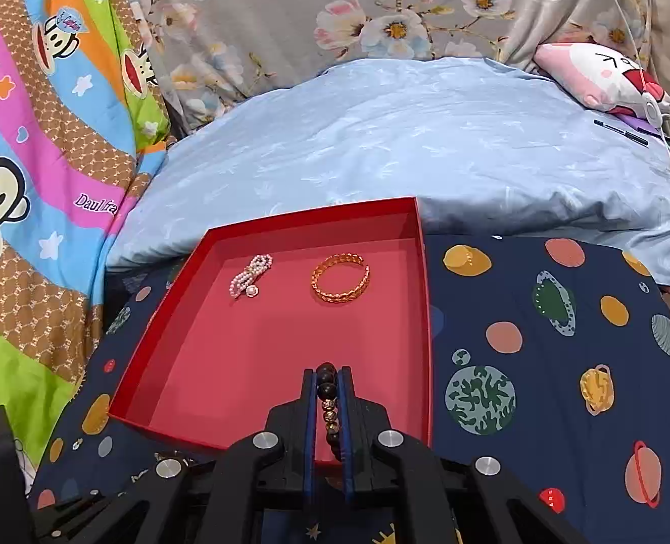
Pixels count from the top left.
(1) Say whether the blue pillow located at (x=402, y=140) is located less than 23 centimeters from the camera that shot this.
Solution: No.
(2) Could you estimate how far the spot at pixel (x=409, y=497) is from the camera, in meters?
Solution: 0.054 meters.
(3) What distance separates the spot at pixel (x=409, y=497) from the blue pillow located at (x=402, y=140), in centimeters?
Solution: 46.8 centimeters.
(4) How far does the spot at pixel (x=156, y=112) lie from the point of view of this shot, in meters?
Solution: 0.783 meters.
